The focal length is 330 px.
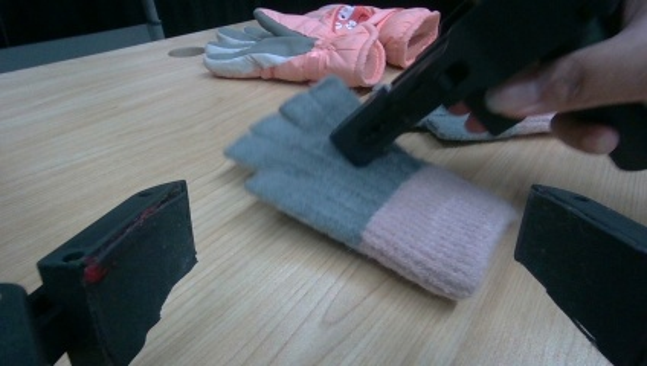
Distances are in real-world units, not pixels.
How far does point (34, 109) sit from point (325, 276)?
32.2cm

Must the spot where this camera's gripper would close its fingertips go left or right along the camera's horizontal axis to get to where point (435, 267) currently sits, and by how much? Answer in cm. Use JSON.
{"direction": "right", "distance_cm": 3.8}

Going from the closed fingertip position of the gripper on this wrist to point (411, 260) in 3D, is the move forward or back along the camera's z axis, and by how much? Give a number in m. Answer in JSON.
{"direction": "forward", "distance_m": 0.030}

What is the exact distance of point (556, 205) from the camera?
0.252ft

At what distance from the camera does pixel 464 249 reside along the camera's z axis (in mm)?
143

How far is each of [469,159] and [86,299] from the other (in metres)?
0.233

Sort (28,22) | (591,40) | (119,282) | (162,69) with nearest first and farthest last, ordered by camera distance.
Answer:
(119,282), (591,40), (162,69), (28,22)

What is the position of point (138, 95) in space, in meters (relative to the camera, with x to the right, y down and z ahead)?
(-0.184, -0.087, 0.326)

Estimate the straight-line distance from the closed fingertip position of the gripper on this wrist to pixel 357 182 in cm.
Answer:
6.6

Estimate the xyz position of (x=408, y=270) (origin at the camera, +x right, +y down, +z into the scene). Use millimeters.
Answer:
(37, 38, 145)

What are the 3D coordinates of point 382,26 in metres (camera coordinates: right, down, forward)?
(0.066, -0.176, 0.370)

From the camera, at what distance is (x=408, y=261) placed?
0.474 feet

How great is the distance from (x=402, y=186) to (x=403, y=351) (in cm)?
8.0

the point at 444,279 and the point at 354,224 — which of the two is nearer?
the point at 444,279

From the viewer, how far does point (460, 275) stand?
0.136 metres

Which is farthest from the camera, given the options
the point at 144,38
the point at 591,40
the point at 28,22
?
the point at 144,38

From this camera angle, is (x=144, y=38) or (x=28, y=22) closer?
(x=28, y=22)

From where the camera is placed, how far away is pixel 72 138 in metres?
0.258

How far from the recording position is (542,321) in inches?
5.42

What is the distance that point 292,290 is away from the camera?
0.489 ft

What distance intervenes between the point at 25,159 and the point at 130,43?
1542 mm

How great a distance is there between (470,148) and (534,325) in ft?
0.466

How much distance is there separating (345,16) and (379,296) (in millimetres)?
371

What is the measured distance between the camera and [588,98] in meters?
0.128

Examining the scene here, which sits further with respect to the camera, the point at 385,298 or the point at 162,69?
the point at 162,69

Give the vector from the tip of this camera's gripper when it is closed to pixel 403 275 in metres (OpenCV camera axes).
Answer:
(0.027, 0.034, 0.036)

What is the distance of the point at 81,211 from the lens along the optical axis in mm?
190
